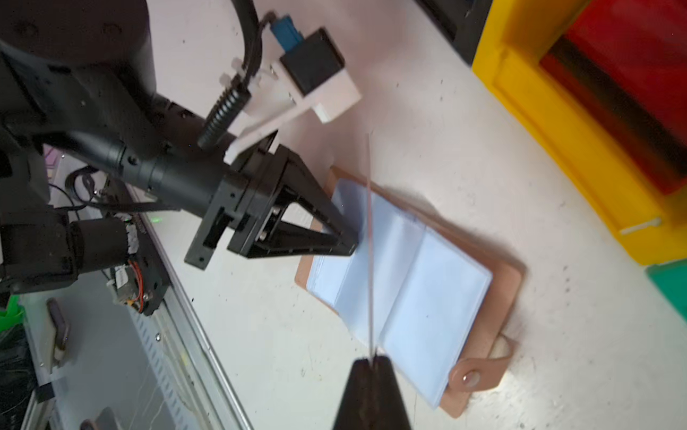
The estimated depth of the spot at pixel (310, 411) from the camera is 13.2 inches.
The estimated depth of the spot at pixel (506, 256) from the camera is 8.4 inches.
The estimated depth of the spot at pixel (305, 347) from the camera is 13.1 inches.
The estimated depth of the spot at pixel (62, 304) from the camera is 28.3 inches.
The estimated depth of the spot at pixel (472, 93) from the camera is 8.4 inches.
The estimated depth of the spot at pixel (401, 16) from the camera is 9.4 inches.
